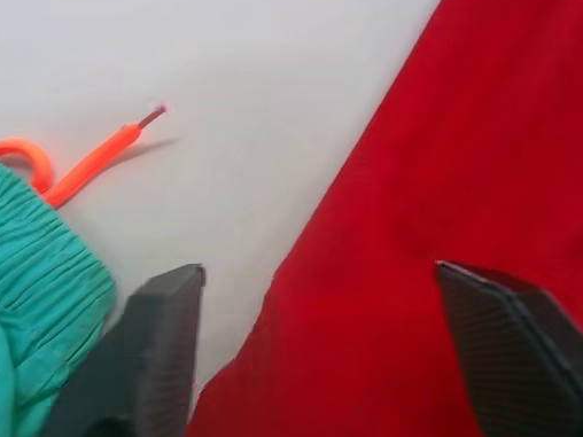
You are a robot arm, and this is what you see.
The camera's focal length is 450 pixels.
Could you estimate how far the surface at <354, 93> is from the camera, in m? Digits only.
0.150

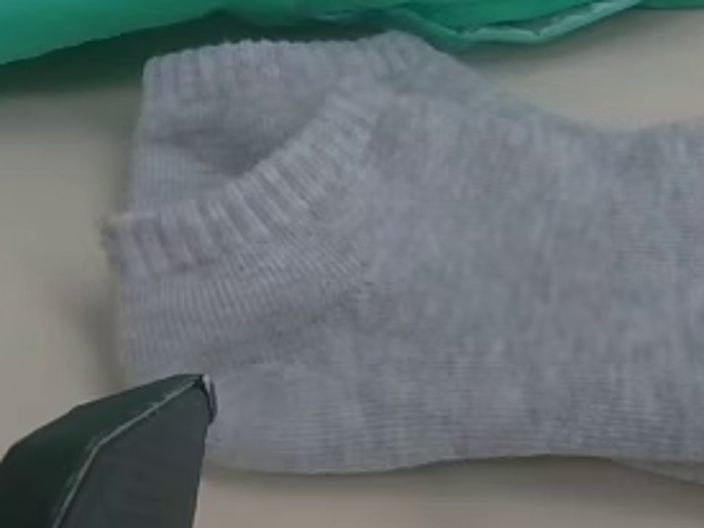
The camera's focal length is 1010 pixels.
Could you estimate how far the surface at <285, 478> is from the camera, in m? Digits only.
0.162

